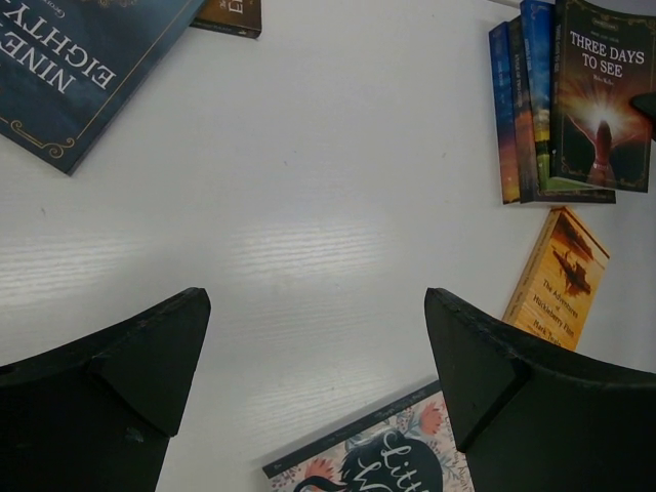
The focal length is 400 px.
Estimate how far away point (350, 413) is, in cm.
36.4
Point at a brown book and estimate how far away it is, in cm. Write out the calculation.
Position in the image: (238, 17)
Opposite edges: (196, 19), (261, 19)
Size in pixels = 261 - 196 = 65 px
Real size: about 5.3 cm
Depth = focal length * real size / size in pixels = 400 * 5.3 / 65 = 32.6 cm
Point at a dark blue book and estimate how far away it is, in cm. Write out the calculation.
Position in the image: (499, 41)
Opposite edges: (498, 26), (510, 202)
Size in pixels = sqrt((510 - 498)^2 + (202 - 26)^2) = 176 px
Real size: about 20.6 cm
Depth = focal length * real size / size in pixels = 400 * 20.6 / 176 = 46.8 cm
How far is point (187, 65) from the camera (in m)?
0.317
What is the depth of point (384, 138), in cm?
39.9
